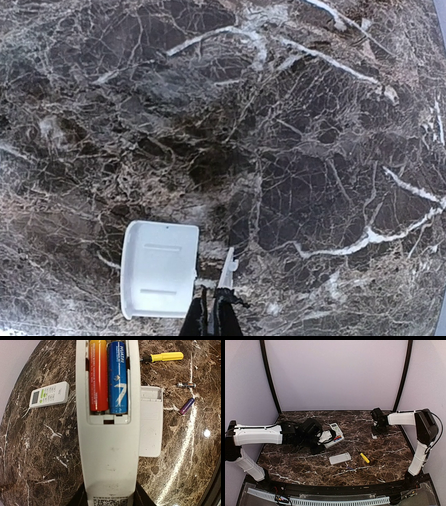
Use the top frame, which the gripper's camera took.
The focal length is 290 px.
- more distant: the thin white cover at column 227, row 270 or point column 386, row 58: point column 386, row 58
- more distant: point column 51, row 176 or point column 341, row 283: point column 341, row 283
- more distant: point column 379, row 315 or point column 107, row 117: point column 379, row 315
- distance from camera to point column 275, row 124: 15.4 cm
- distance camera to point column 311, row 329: 15.6 cm
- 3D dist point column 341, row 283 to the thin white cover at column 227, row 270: 8.3 cm
